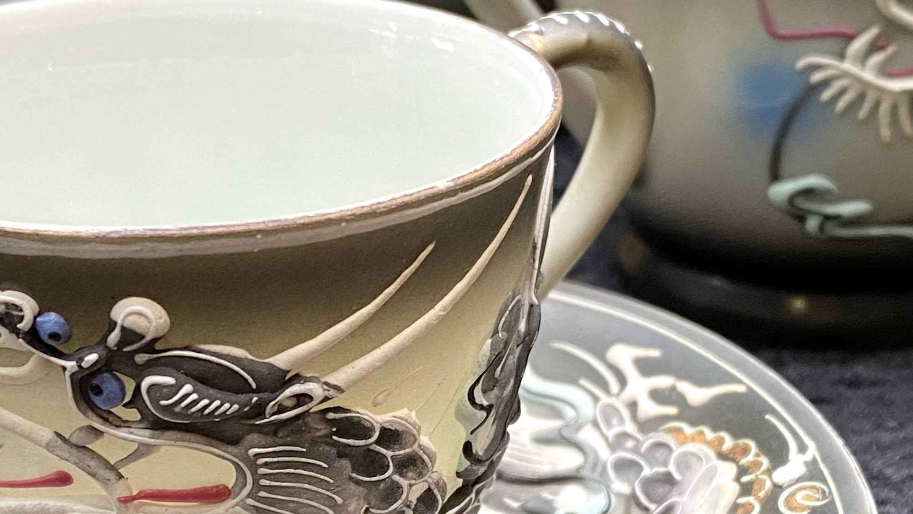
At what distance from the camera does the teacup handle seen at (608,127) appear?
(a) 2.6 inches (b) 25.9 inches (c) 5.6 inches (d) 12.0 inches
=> (d)
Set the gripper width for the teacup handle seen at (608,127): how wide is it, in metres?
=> 0.019 metres
